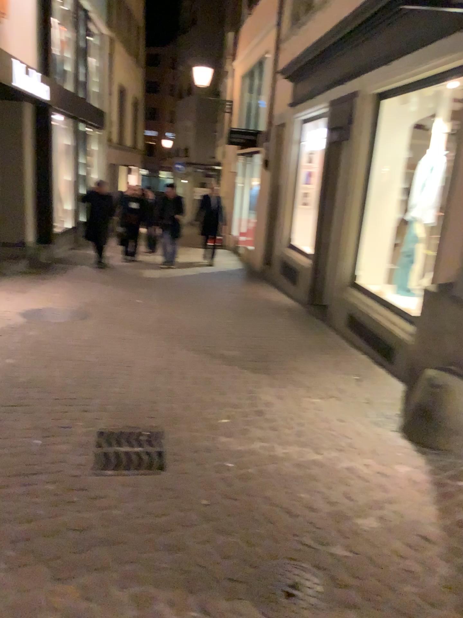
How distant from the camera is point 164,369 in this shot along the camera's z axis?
402cm

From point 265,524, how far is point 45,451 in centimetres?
122

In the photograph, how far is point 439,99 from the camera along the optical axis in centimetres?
385

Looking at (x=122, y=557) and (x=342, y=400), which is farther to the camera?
(x=342, y=400)

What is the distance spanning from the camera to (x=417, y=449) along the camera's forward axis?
281cm

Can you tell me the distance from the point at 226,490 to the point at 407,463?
0.98m

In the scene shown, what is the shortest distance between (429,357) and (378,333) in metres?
0.92

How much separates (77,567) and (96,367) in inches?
86.6

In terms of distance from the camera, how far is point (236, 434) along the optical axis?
117 inches

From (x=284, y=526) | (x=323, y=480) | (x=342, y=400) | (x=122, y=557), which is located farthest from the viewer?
(x=342, y=400)

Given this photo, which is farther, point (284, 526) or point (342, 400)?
point (342, 400)

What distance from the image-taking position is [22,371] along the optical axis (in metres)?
3.70

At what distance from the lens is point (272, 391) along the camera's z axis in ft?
12.0

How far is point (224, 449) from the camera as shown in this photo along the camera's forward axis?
280 centimetres

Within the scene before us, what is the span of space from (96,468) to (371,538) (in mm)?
1329

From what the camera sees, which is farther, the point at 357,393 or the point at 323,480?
the point at 357,393

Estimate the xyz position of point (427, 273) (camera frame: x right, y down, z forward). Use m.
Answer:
(1.37, -0.21, 3.57)

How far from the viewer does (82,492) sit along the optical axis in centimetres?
232

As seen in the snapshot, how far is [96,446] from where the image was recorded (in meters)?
2.75

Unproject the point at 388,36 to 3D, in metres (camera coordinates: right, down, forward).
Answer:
(1.32, -2.22, 4.27)

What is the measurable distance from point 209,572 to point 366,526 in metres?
0.71

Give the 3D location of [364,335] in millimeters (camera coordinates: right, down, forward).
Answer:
(1198, 299, 4586)

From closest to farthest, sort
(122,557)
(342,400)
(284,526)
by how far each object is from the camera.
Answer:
(122,557)
(284,526)
(342,400)
